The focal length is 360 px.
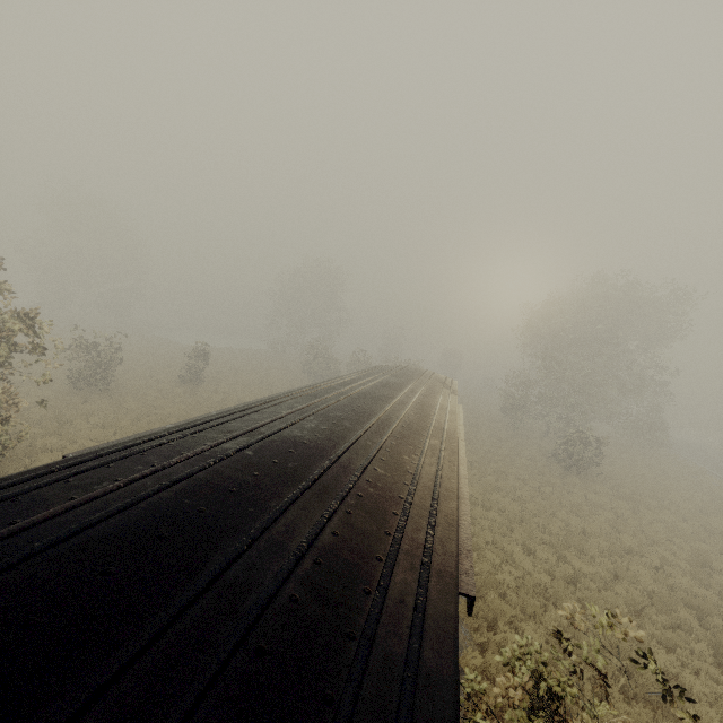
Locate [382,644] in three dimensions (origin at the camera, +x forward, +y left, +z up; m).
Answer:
(1.83, -0.11, -1.44)

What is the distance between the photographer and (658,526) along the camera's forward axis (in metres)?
16.5

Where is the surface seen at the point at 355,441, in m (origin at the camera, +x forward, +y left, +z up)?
(4.38, 0.08, -0.96)

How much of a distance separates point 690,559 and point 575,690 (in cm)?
1445

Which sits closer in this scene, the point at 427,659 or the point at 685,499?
the point at 427,659

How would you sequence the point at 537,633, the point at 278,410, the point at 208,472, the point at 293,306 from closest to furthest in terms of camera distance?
1. the point at 208,472
2. the point at 278,410
3. the point at 537,633
4. the point at 293,306

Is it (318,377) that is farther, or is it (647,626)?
(318,377)

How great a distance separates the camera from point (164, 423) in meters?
18.0

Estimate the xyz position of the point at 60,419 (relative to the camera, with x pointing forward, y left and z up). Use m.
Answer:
(16.67, 13.88, -2.68)

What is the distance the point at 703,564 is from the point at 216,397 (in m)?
25.9

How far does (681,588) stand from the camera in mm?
12195

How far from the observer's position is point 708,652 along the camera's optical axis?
934cm

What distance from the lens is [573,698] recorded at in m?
4.05

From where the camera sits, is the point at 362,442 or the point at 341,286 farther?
the point at 341,286

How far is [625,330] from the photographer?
89.8ft

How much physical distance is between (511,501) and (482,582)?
728 cm

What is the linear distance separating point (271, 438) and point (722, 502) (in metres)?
28.1

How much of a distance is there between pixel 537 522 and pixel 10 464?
1992cm

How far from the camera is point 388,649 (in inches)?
71.7

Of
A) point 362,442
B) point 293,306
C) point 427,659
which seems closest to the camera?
point 427,659

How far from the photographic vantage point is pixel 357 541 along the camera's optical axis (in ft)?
8.35
